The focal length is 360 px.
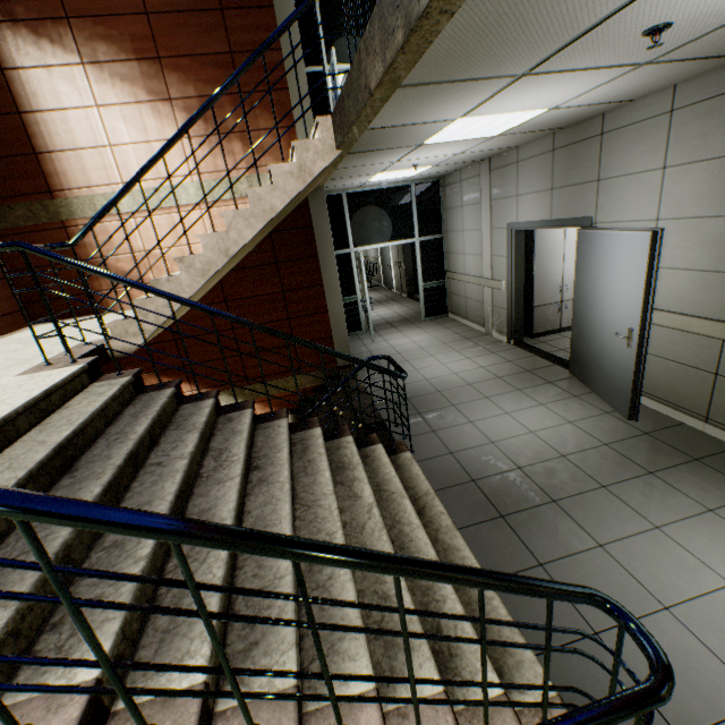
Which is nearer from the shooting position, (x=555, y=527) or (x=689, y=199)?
(x=555, y=527)

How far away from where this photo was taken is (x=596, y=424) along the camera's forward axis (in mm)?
4148

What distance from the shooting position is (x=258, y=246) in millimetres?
6191

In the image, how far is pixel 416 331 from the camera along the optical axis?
862 cm

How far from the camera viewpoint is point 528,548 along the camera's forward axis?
2779mm

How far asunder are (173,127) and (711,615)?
7.77 meters

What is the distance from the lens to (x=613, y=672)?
145 centimetres

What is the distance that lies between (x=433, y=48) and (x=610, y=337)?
369 centimetres

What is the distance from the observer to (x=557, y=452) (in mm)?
3783

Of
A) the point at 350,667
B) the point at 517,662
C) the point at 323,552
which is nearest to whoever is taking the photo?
the point at 323,552

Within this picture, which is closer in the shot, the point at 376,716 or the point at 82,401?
the point at 376,716

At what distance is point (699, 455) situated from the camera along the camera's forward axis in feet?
11.3

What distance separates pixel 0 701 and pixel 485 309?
25.4 feet

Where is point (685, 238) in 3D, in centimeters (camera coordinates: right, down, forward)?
(319, -122, 357)

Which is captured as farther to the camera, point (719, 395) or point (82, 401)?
point (719, 395)

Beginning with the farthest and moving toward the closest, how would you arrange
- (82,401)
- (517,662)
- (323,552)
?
(82,401) > (517,662) > (323,552)

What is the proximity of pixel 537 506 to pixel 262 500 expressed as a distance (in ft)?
7.65

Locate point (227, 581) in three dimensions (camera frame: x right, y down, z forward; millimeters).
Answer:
(-665, 1077, 1781)

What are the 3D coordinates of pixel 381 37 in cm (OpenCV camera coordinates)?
(10, -166, 186)

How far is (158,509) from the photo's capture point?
1.93 m

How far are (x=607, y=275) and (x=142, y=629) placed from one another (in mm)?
5023

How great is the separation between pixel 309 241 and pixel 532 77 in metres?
4.31

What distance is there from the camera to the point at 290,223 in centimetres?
618
